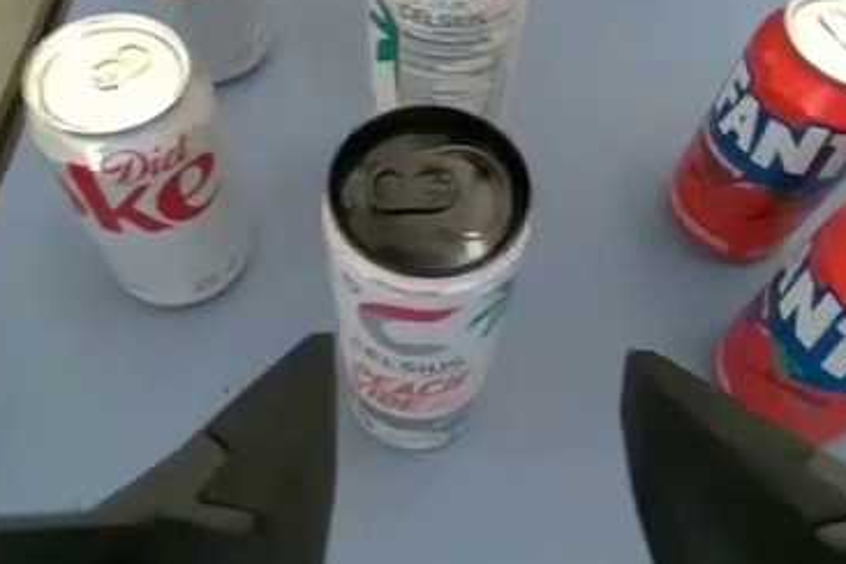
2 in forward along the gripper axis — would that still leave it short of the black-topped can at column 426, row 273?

yep

